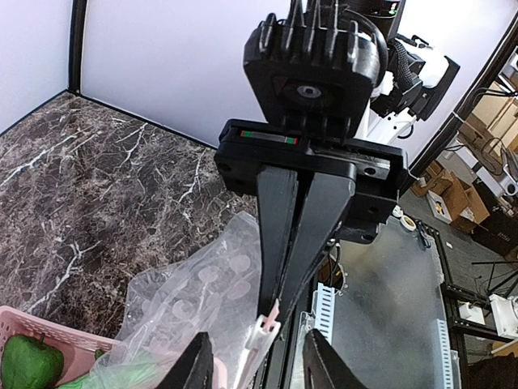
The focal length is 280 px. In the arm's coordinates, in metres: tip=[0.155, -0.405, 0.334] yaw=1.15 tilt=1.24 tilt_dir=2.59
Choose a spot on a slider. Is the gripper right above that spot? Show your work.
Slider: at (263, 331)
Spot straight below the gripper: (239, 355)
Gap right in the picture ~ 0.008 m
Gap up in the picture ~ 0.010 m
Picture right, in the arm's axes = (cos(yaw), sin(yaw)) = (cos(1.15), sin(1.15)) = (0.408, 0.913)
Picture up, in the arm's axes = (-sin(yaw), cos(yaw)) = (-0.913, 0.408)
Move = gap right * picture right + gap up * picture up = 0.008 * (0.408, 0.913) + 0.010 * (-0.913, 0.408) = (-0.006, 0.011) m
Goal = tip + move = (0.155, -0.405) + (-0.006, 0.011) = (0.149, -0.394) m
Distance to move = sqrt((-0.006)**2 + 0.011**2) = 0.013 m
Lined up (within 0.02 m)? 0.013 < 0.02, so yes
